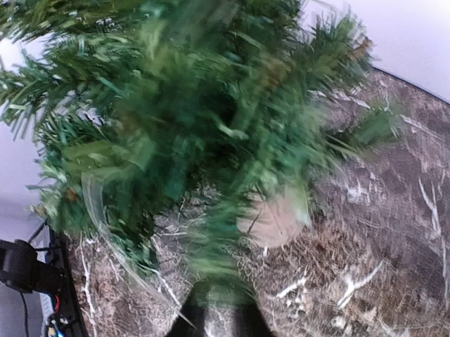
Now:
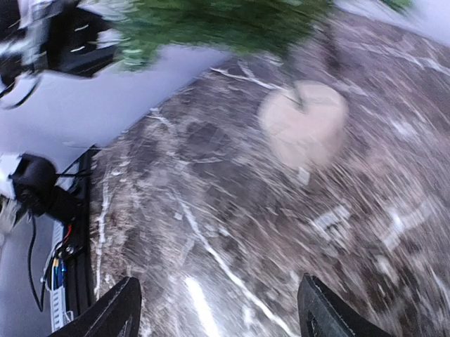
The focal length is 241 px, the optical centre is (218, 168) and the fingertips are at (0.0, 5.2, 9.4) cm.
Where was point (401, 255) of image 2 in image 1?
[351, 310]
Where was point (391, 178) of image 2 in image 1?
[343, 244]
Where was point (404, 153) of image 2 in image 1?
[356, 218]
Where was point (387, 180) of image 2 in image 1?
[340, 246]
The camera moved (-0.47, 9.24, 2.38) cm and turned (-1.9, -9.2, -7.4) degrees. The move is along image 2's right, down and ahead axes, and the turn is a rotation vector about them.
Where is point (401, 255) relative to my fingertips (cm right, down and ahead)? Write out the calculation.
In image 1: (351, 310)
Lens distortion: too large to triangulate
Estimated depth ≈ 16.0 cm
Right of the camera ≈ 16.0 cm
Down from the camera ≈ 7.6 cm
Offset = (right, down, depth) − fingertips = (16.0, 7.6, 16.0) − (0.0, 5.2, 9.4) = (16.0, 2.4, 6.6) cm
If I closed now, would that point be between the fingertips? no
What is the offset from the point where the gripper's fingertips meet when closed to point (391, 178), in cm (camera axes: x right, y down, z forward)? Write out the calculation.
In image 1: (343, 244)
Lens distortion: too large to triangulate
Estimated depth ≈ 20.2 cm
Right of the camera ≈ 17.7 cm
Down from the camera ≈ 1.0 cm
Offset = (right, down, depth) − fingertips = (17.7, 1.0, 20.2) − (0.0, 5.2, 9.4) = (17.7, -4.2, 10.8) cm
If I closed now, would that point be between the fingertips? no
